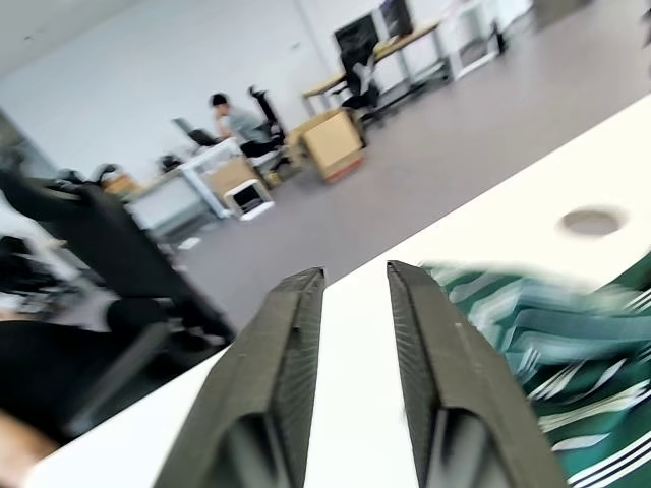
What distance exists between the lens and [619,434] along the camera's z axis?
0.171 m

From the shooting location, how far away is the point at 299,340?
0.213 feet

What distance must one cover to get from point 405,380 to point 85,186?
1026 millimetres

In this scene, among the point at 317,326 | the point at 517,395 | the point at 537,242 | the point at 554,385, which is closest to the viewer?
the point at 517,395

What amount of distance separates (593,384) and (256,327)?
232mm

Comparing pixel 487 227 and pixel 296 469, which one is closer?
pixel 296 469

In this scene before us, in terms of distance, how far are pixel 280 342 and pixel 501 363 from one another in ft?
0.141

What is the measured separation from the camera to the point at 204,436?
4.8 cm

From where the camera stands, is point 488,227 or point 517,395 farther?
point 488,227

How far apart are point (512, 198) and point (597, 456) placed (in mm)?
302

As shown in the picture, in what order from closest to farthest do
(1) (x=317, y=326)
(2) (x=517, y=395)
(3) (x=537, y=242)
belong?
(2) (x=517, y=395), (1) (x=317, y=326), (3) (x=537, y=242)

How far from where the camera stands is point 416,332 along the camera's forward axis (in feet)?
0.209

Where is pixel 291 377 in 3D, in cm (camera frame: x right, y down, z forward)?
(-0.9, 2.3, 6.0)

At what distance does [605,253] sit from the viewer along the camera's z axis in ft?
0.895

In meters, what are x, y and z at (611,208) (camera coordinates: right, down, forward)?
(0.282, -0.053, 0.313)

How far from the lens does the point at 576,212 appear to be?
12.98 inches

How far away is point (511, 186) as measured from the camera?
414mm

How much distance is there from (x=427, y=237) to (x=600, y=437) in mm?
267

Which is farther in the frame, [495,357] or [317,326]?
[317,326]

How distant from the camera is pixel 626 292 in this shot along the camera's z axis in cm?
23.1

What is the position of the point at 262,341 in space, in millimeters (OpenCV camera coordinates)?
(-15, 16, 63)

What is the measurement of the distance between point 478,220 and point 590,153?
17.1 cm

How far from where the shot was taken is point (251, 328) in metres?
0.066
